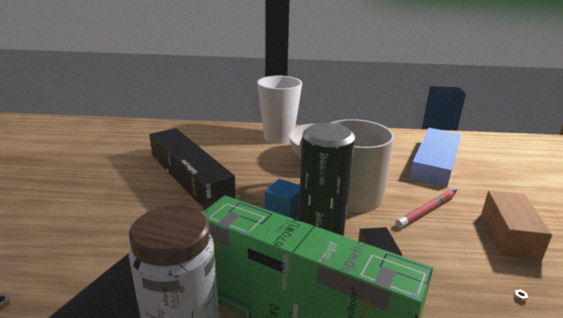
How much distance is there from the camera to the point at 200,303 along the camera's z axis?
301 mm

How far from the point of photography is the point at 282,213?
1.633ft

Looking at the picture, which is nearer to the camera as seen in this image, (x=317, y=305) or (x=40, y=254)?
(x=317, y=305)

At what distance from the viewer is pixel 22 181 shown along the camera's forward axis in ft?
1.879

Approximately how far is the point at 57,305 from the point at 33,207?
190 millimetres

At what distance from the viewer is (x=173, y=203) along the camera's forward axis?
21.02 inches

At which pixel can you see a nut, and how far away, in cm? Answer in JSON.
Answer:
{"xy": [520, 297], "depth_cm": 39.6}

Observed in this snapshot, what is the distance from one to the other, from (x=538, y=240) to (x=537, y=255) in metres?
0.020

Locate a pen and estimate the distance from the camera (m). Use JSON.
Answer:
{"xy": [425, 209], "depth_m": 0.517}

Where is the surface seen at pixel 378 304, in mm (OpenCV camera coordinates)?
(68, 102, 289)

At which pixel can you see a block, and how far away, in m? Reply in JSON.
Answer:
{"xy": [515, 225], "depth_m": 0.446}

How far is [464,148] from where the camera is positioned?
0.699 m

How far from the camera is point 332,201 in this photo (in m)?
0.423

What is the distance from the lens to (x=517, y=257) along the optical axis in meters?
0.453

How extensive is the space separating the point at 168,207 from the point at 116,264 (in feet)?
0.493

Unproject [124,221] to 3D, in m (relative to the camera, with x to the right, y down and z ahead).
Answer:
(-0.189, 0.075, 0.496)

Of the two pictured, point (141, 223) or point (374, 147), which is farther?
point (374, 147)

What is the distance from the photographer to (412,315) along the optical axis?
27.8cm

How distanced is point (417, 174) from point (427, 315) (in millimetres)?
256

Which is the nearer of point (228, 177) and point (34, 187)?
point (228, 177)
